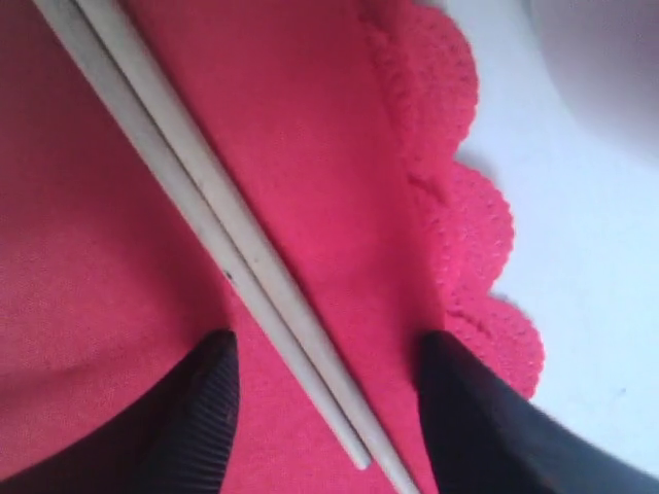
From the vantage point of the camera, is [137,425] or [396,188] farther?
[396,188]

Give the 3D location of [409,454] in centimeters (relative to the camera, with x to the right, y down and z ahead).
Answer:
(2.1, 5.9, 13.3)

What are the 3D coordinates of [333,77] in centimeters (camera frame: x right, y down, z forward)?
(0.1, -3.2, 10.9)

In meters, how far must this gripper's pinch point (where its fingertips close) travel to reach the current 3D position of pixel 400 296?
0.02

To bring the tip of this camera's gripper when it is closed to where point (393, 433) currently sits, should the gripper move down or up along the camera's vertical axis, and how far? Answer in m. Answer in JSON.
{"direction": "down", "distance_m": 0.020}

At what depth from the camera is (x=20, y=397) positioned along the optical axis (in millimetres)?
120

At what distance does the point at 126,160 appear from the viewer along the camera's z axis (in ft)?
0.35

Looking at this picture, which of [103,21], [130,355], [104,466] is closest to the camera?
[104,466]

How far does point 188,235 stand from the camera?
0.375 ft

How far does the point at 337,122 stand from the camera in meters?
0.11

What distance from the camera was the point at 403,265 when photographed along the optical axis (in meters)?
0.12

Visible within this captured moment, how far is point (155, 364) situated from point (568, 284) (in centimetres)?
10.6

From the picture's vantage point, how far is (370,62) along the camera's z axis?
109mm

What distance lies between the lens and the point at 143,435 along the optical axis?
74 mm

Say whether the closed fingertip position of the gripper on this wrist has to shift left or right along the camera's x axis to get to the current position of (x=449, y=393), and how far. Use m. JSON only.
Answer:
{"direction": "right", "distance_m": 0.021}

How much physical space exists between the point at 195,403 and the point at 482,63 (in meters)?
0.09

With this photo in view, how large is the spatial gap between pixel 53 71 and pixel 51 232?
0.110ft

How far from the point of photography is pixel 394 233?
0.12 meters

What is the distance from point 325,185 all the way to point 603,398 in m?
0.10

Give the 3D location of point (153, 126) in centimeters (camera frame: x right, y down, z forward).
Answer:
(-3.6, -2.1, 10.5)

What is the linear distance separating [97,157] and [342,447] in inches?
3.61

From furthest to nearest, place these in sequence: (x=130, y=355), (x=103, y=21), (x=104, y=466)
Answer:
(x=130, y=355) → (x=103, y=21) → (x=104, y=466)

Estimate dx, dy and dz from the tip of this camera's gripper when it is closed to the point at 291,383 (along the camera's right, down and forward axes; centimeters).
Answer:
(-1.0, 0.5, 0.6)

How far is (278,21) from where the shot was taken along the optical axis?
104mm

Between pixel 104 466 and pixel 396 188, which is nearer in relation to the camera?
pixel 104 466

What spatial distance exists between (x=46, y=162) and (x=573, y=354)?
137 millimetres
